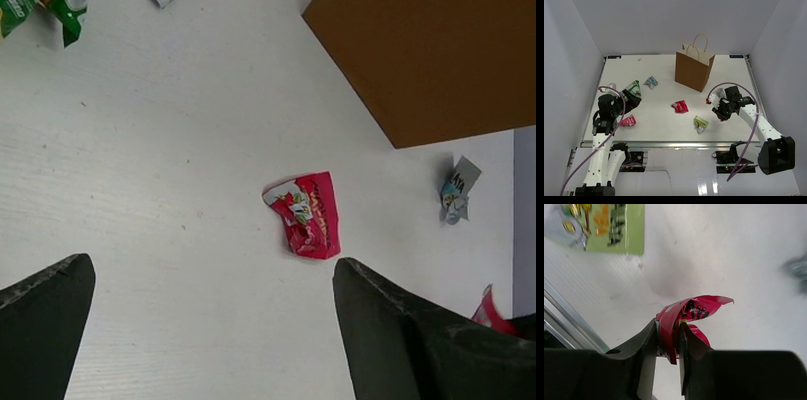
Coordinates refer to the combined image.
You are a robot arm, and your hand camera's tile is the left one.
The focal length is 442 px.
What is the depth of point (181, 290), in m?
0.36
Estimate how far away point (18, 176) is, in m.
0.29
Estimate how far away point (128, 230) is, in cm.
33.4
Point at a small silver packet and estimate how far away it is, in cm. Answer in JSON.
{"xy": [456, 190], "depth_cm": 59.7}
